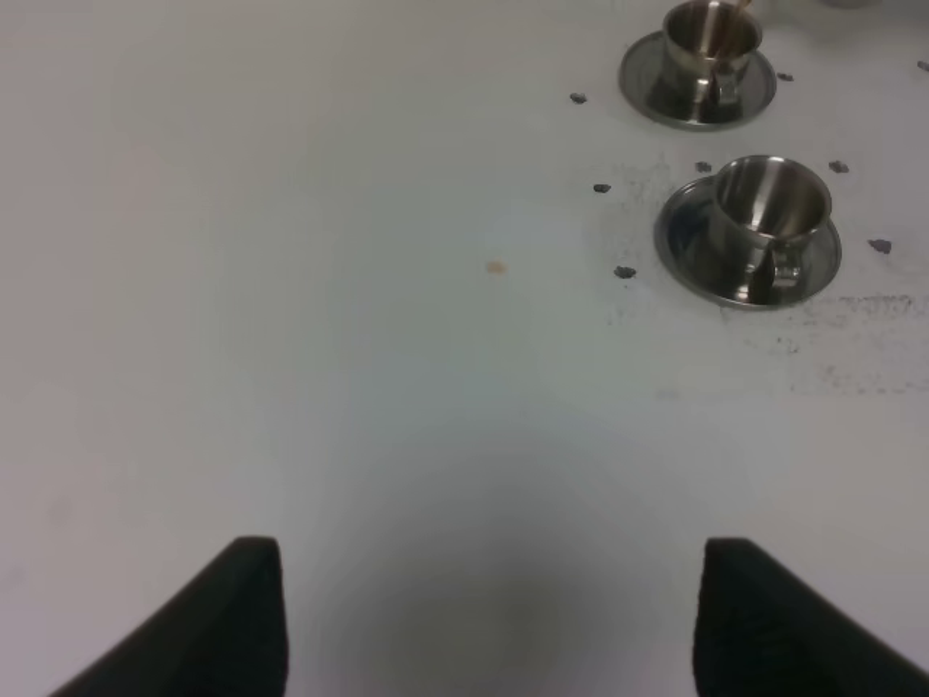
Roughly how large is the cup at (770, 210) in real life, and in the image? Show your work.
Actual span ≈ 7.0 cm
Endpoints: (762, 290), (776, 157)
Span in the image = √((776 − 762)² + (290 − 157)²) = 134 px
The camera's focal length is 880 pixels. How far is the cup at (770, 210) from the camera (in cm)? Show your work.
Distance from the camera = focal length × actual span / span in the image = 880 × 7.0 / 134 = 46.0 cm
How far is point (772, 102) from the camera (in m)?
0.545
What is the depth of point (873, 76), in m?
0.560
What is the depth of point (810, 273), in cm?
45.5
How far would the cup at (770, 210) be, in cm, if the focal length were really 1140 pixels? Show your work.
Distance from the camera = focal length × actual span / span in the image = 1140 × 7.0 / 134 = 59.6 cm
